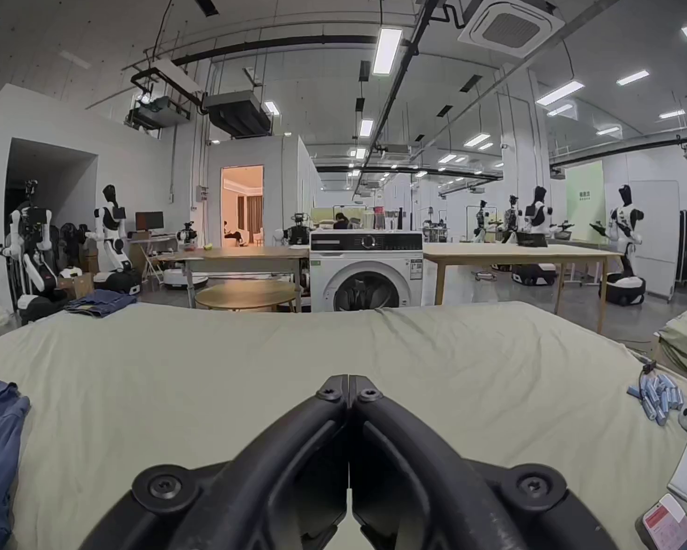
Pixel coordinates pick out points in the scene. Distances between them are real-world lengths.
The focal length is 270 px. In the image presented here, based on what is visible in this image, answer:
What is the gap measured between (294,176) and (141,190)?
3.575 meters

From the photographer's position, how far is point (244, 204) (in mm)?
6779

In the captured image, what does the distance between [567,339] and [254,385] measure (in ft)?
2.714

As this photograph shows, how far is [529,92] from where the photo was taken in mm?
4690

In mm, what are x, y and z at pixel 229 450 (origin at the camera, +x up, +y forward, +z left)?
(-252, 308, 163)

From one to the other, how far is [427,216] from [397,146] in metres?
2.436

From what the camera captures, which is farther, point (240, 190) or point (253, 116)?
point (240, 190)

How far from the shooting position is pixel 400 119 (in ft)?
26.826

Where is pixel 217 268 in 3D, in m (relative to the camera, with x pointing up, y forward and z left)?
(0.031, 1.486, 0.755)

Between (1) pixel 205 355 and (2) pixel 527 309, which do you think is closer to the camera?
(1) pixel 205 355

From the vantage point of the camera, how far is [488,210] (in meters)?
6.342

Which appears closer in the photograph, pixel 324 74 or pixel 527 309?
pixel 527 309

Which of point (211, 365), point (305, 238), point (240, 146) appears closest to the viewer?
point (211, 365)

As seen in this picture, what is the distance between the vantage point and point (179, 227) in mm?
5280

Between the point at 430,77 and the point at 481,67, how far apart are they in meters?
1.561

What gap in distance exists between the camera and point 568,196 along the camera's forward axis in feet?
12.259

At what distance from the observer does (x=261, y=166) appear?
5.877 metres

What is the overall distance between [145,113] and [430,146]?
325.47 inches

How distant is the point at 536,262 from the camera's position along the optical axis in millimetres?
1307

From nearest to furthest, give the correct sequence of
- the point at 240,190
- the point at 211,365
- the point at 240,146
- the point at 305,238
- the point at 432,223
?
the point at 211,365, the point at 305,238, the point at 240,146, the point at 240,190, the point at 432,223

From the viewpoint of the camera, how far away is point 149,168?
4.570m

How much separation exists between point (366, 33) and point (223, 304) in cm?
538.6

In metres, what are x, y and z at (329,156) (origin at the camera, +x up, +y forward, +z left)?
(3.932, 8.238, 0.476)
